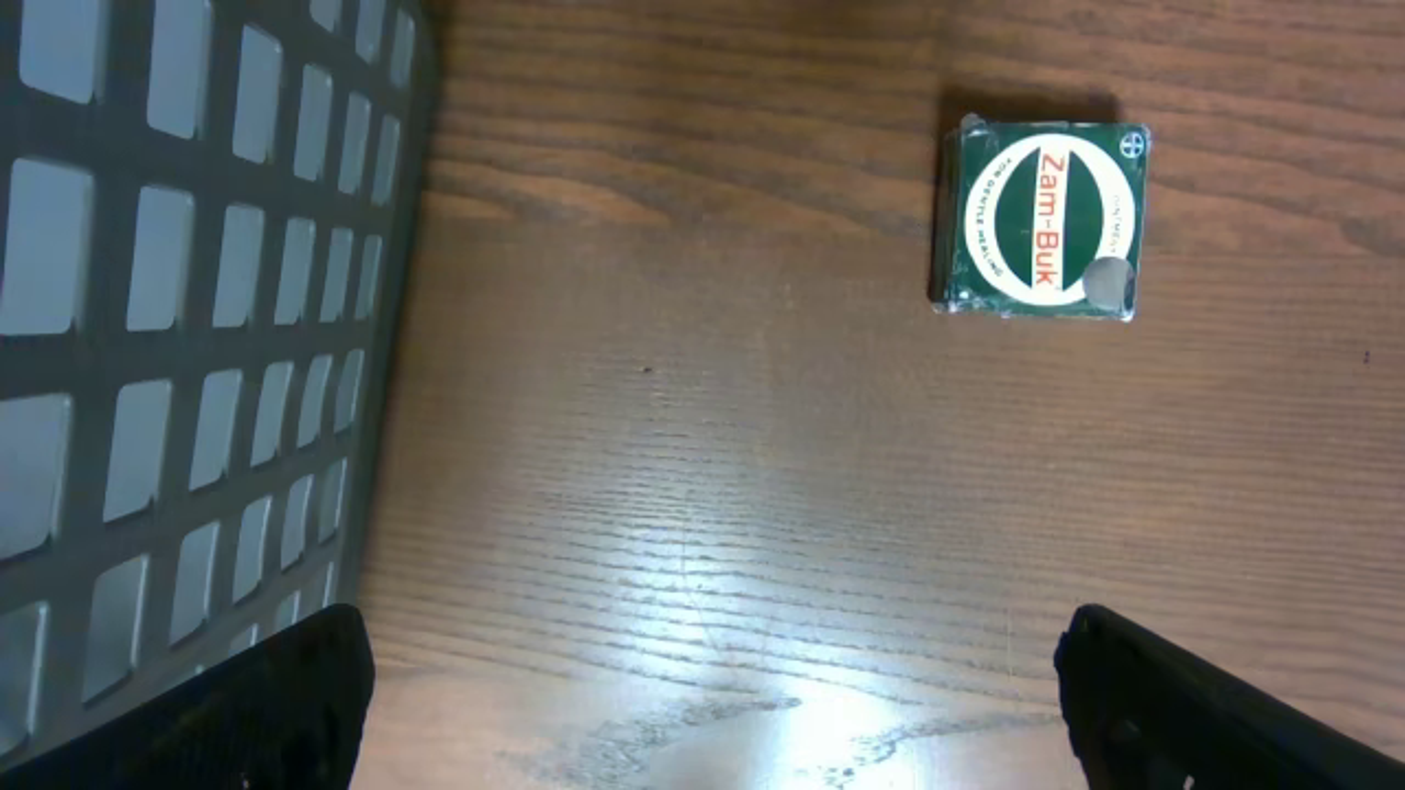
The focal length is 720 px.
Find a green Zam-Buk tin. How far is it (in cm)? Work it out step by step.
Position in the image: (1041, 196)
Opposite edges: (937, 211), (1143, 224)
Apparent size = √((1143 − 937)² + (224 − 211)²) = 206 px
True size ≈ 6.6 cm
Distance from the camera = focal length × true size / apparent size = 720 × 6.6 / 206 = 23.1 cm
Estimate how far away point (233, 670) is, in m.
0.076
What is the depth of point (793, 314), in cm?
26.5
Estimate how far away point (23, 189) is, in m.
0.105
